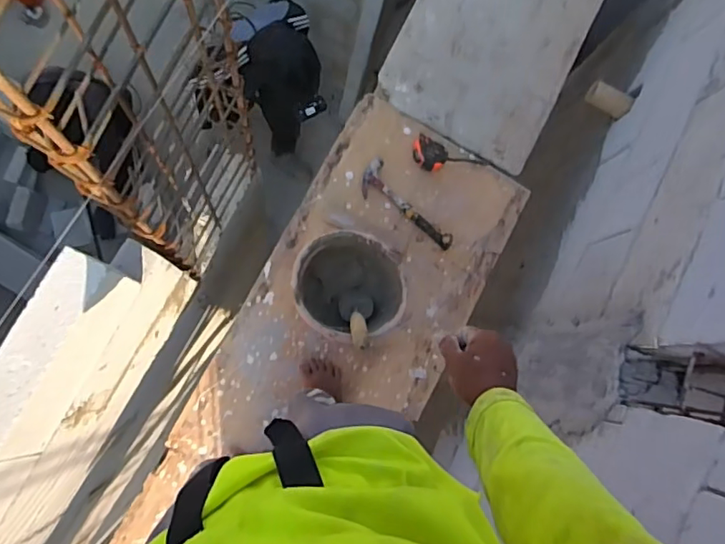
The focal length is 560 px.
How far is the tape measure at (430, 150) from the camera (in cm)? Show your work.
Edges: (413, 142), (447, 161)
Actual size across the line of sight ~ 9.2 cm
Size in pixels = sqrt((447 - 413)**2 + (161 - 142)**2) = 39 px
Depth = focal length * actual size / size in pixels = 560 * 9.2 / 39 = 132.1 cm
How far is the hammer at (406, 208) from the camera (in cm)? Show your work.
Edges: (368, 165), (446, 251)
Actual size across the line of sight ~ 27.5 cm
Size in pixels = sqrt((446 - 368)**2 + (251 - 165)**2) = 116 px
Depth = focal length * actual size / size in pixels = 560 * 27.5 / 116 = 132.8 cm
